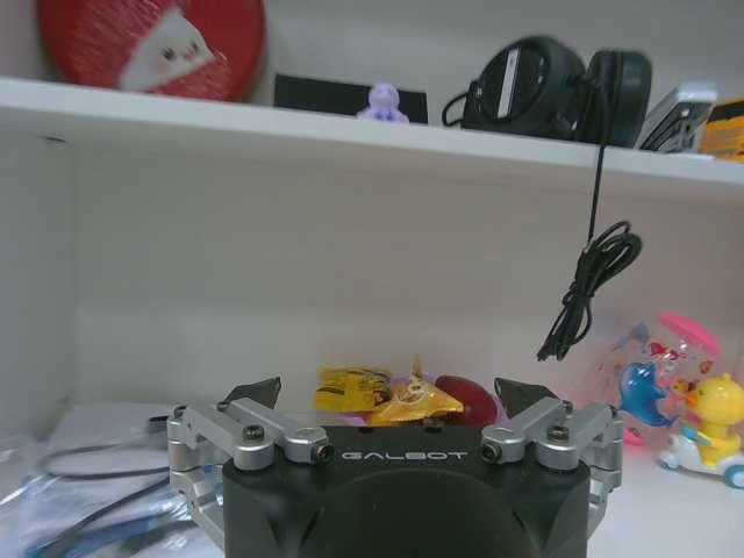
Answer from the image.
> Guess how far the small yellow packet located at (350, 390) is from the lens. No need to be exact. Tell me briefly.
The depth of the small yellow packet located at (350, 390) is 52 centimeters.
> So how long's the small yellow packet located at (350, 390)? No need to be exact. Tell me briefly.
Measured end to end, the small yellow packet located at (350, 390) is approximately 8 centimeters.
